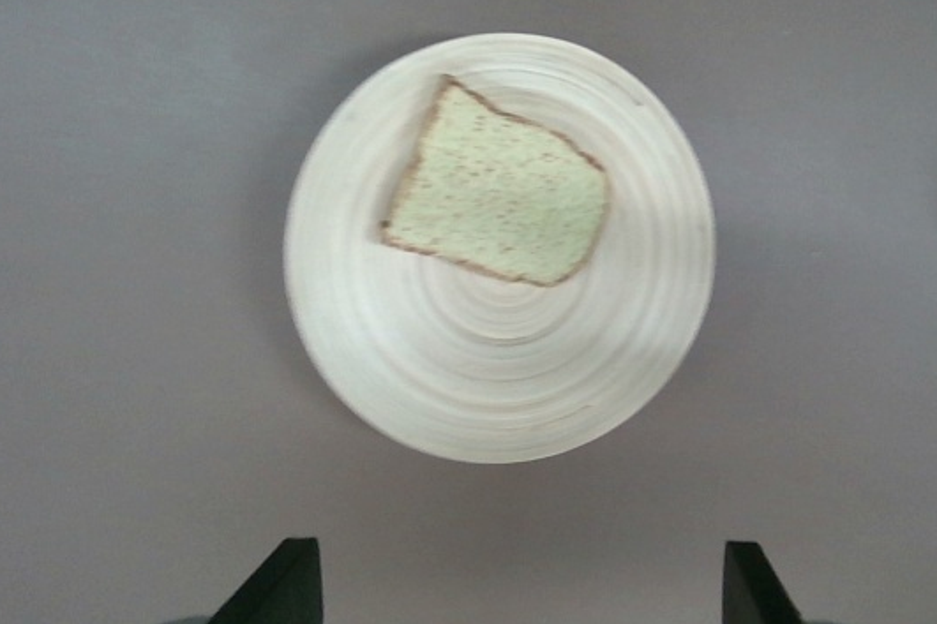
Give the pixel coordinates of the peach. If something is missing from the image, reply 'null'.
null

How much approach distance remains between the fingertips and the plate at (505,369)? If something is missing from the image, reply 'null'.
~36 cm.

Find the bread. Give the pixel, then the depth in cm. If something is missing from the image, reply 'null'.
(498,187), 47 cm

